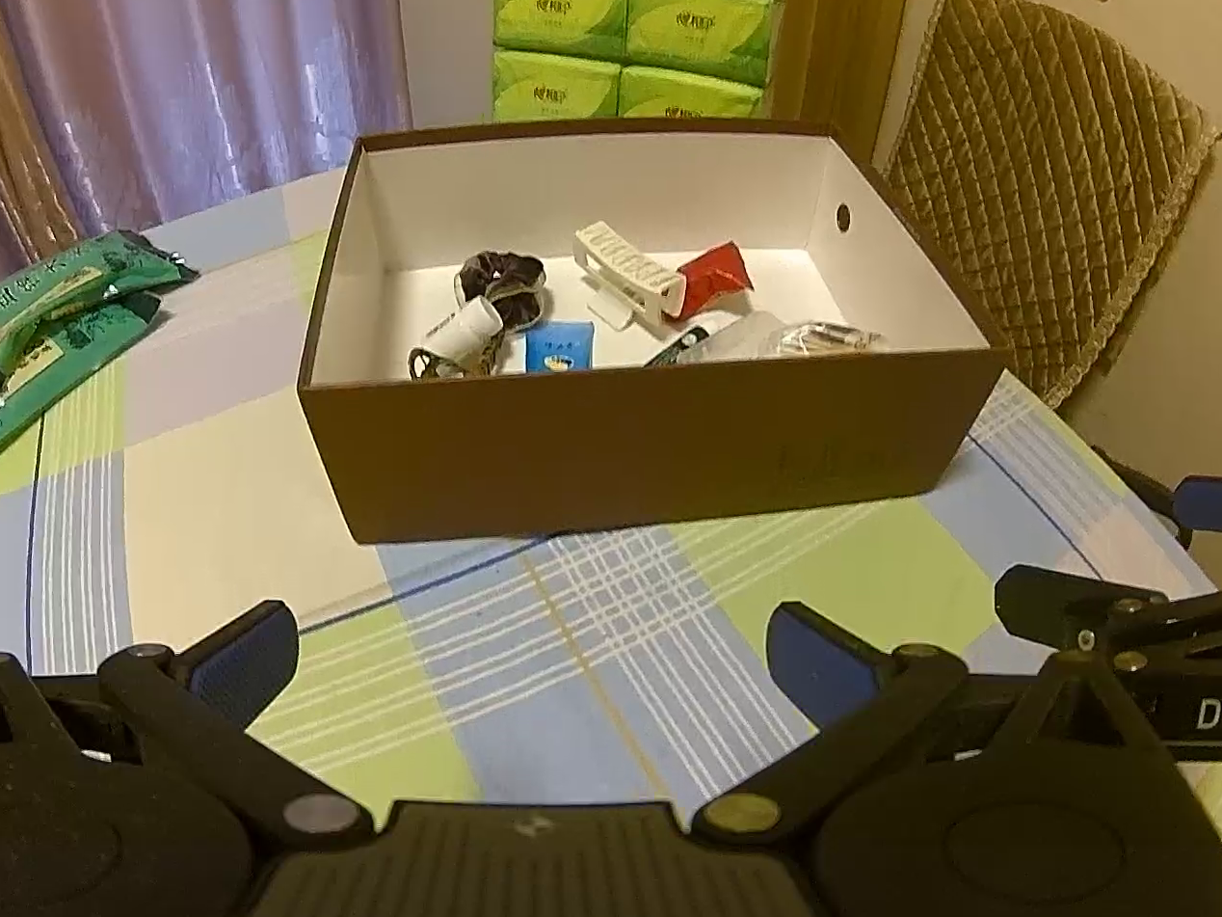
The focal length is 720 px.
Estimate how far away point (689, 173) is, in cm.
47.4
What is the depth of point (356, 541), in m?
0.367
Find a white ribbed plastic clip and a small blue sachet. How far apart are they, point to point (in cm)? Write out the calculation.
White ribbed plastic clip: pixel (629, 267), depth ≈ 44.9 cm
Small blue sachet: pixel (559, 348), depth ≈ 44.9 cm
Gap in the image plane ≈ 6.9 cm
Depth gap = 44.9 − 44.9 = 0.0 cm
Total distance = √(gap in the image plane² + depth gap²) = √(6.9² + 0.0²) = 6.9 cm
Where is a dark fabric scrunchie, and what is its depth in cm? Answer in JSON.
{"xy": [499, 283], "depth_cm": 44.7}
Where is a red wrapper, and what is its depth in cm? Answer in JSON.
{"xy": [715, 272], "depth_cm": 45.9}
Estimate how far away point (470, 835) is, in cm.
5.5
